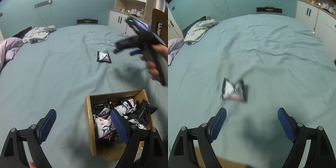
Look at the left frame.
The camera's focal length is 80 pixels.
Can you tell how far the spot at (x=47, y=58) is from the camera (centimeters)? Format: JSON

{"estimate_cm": 36}

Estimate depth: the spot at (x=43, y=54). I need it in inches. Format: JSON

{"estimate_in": 15}

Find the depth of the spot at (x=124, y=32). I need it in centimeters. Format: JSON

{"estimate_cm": 113}

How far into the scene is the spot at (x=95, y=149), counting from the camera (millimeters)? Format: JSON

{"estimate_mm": 112}

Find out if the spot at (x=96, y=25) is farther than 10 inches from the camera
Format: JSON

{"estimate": true}

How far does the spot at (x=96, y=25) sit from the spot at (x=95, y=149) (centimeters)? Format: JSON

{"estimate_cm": 101}

